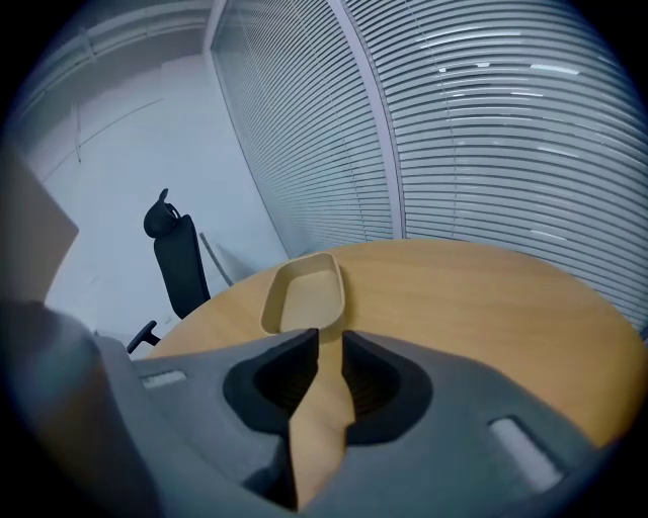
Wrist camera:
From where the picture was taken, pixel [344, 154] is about 49.0 centimetres away.
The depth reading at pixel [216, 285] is 116.6 centimetres.
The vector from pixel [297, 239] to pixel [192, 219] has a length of 86.3 centimetres.
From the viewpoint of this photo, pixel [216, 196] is 101.9 centimetres away.
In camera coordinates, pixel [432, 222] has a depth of 40.9 centimetres.
